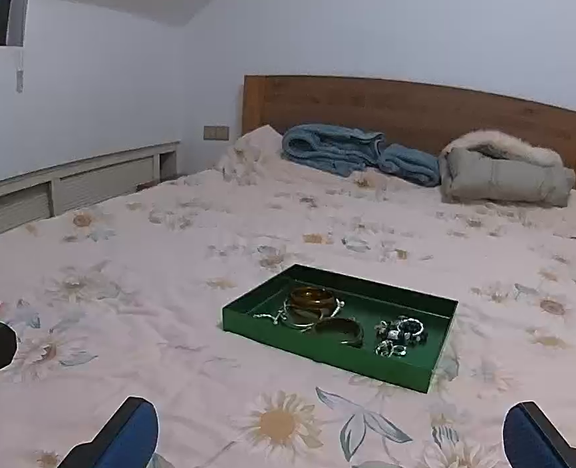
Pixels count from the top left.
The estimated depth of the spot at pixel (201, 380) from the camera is 46 cm.
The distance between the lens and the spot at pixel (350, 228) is 109 cm.
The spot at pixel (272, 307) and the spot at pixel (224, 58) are 195 cm apart.
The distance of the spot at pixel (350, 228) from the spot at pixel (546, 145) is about 129 cm.
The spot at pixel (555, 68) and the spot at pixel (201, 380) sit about 208 cm from each other.
